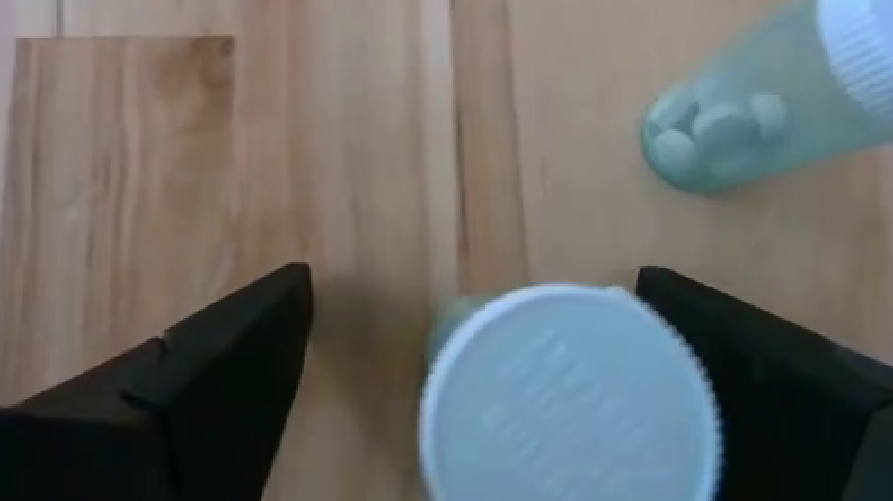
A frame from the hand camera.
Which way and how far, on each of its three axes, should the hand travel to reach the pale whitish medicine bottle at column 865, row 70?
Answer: right 3.6 cm, up 4.7 cm, back 3.4 cm
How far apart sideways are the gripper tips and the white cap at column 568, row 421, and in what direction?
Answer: right 0.3 cm
